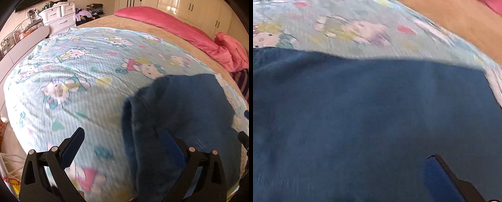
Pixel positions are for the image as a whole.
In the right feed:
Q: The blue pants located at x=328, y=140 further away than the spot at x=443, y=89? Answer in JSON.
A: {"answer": false}
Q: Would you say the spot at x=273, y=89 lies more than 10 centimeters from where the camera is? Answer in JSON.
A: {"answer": true}
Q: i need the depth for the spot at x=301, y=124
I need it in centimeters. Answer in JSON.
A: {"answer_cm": 21.7}
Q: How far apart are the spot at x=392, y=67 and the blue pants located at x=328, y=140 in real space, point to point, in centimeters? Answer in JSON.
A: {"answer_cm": 14.5}
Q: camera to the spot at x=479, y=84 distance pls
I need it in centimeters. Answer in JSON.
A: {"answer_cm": 33.0}
